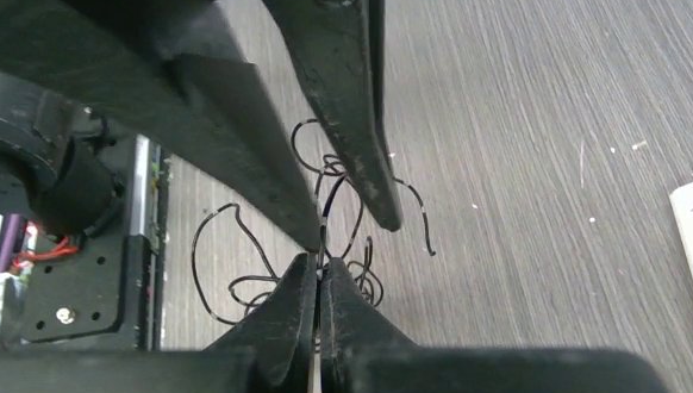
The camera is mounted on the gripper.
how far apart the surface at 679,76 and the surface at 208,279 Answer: About 36.1 centimetres.
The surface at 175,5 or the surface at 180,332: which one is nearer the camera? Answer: The surface at 175,5.
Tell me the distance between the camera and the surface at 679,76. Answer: About 37.5 centimetres.
